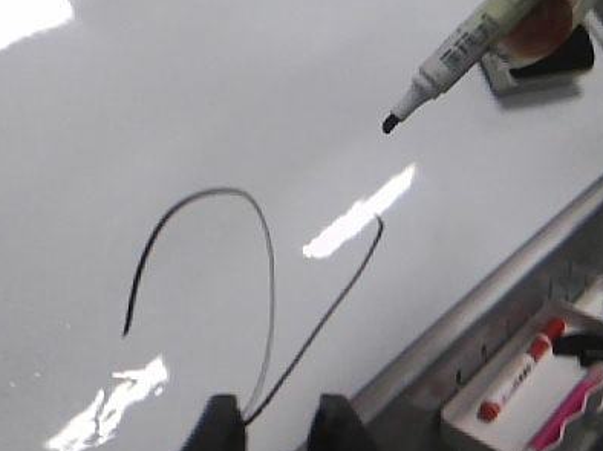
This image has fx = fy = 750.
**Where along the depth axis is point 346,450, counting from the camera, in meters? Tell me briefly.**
Close to 0.094 m.

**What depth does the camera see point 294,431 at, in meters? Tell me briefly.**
The camera is 0.414 m from point 294,431.

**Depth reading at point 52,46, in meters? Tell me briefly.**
Looks like 0.416 m.

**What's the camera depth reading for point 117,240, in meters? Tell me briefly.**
The camera is 0.399 m from point 117,240.

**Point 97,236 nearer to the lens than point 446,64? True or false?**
false

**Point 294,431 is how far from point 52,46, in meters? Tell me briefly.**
Somewhere around 0.251 m.

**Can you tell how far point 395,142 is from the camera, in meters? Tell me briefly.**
Roughly 0.534 m.

